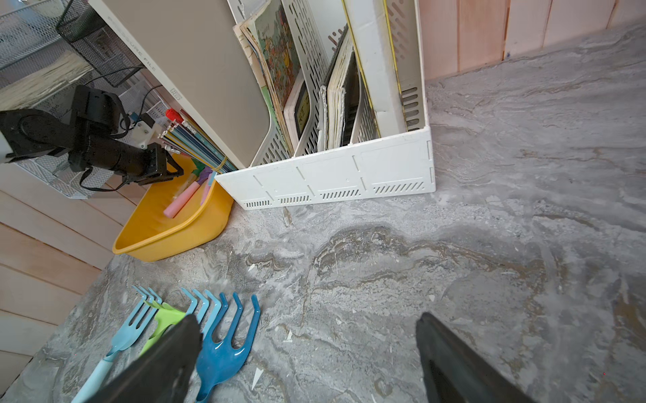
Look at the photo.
the white file organizer at pixel (384,167) side relative to gripper (left/right) ... Right.
L/R of the yellow storage box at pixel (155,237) w.r.t. gripper ... Left.
axial distance tip to the white file organizer at pixel (384,167) ... 20.3 centimetres.
